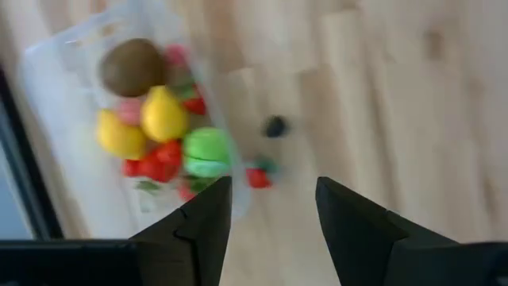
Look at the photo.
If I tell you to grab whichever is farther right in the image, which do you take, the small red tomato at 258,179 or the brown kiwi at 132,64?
the small red tomato

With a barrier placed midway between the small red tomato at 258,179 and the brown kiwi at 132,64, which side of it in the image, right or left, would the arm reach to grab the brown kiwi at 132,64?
left

